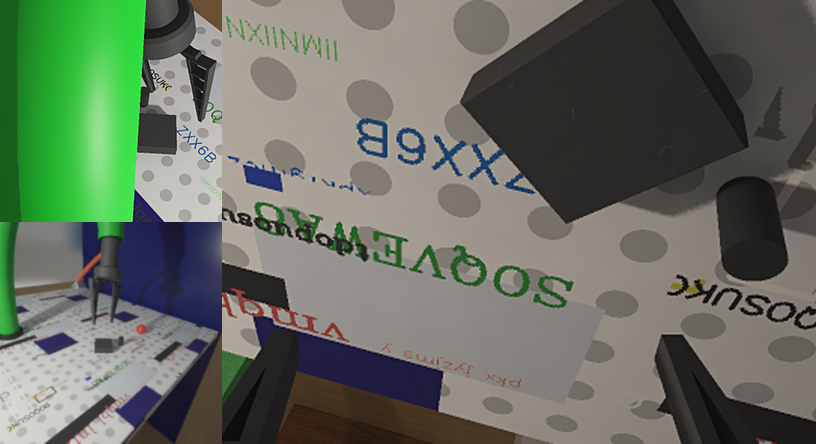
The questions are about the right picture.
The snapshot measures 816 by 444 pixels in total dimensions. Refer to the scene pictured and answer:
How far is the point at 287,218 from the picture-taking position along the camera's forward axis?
269 millimetres

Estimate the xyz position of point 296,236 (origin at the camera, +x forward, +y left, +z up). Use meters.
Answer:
(0.276, 0.108, -0.007)

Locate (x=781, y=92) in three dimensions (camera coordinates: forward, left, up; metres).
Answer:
(0.186, -0.080, 0.040)

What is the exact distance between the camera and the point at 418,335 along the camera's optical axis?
31.3 cm

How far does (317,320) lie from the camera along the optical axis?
0.323 metres

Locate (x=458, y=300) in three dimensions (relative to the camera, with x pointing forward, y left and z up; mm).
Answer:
(286, 30, -39)

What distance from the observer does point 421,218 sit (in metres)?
0.252

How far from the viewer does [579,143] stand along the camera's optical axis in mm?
187

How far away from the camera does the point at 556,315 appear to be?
0.919 feet

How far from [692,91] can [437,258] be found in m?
0.142

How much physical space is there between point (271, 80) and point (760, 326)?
0.224 metres

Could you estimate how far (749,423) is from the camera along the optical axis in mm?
310

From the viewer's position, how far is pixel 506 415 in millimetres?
353

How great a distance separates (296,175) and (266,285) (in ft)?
0.302

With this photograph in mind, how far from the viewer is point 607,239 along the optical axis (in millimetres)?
241
